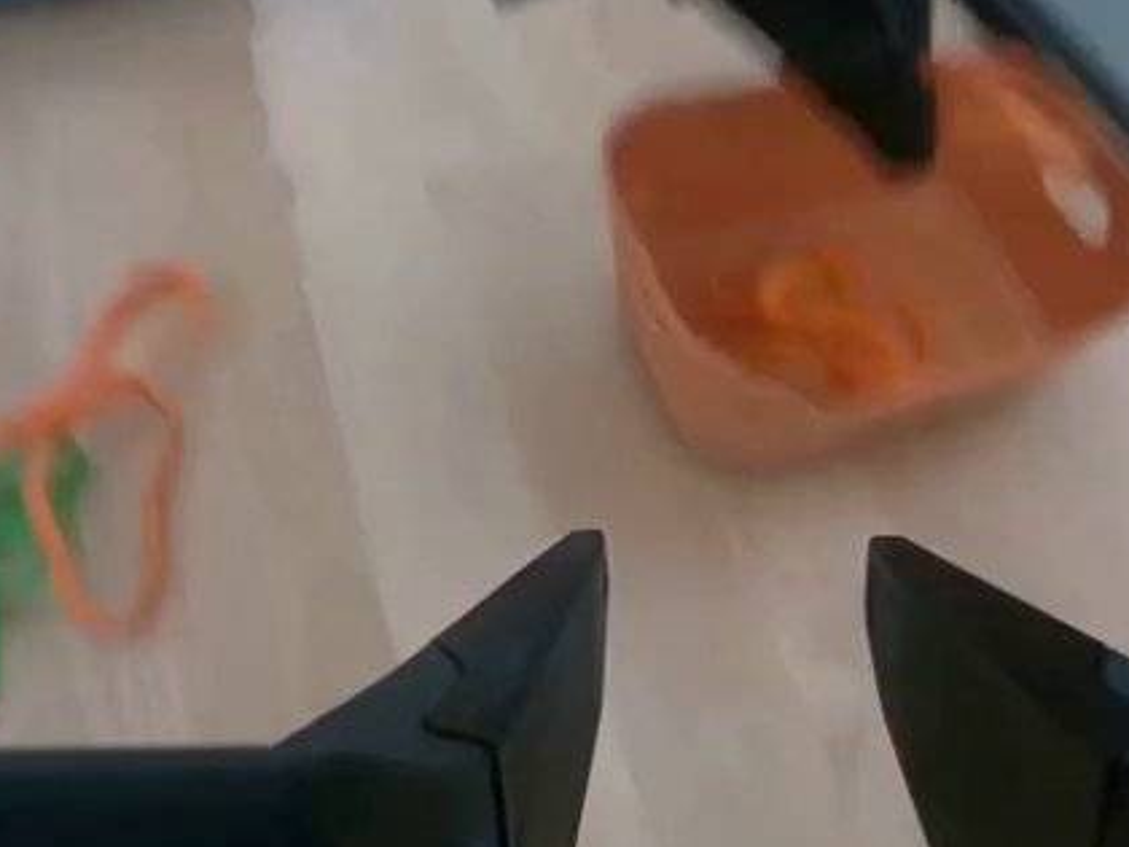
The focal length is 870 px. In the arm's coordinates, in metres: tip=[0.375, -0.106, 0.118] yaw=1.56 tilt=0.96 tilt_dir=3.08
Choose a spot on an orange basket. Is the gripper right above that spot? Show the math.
Orange basket: at (872, 256)
Spot straight below the gripper: (662, 780)
Error right in the image: about 0.071 m
Error up in the image: about 0.171 m
Image right, in the arm's axes = (cos(yaw), sin(yaw)) = (cos(1.56), sin(1.56)) = (0.011, 1.000)
Image up, in the arm's axes = (-sin(yaw), cos(yaw)) = (-1.000, 0.011)
Move = error right * image right + error up * image up = 0.071 * (0.011, 1.000) + 0.171 * (-1.000, 0.011) = (-0.170, 0.073) m
Target = tip + move = (0.375, -0.106) + (-0.170, 0.073) = (0.205, -0.033) m
Length of the move = sqrt((-0.170)^2 + 0.073^2) = 0.185 m
Lined up (within 0.02 m)? 0.185 >= 0.02, so no
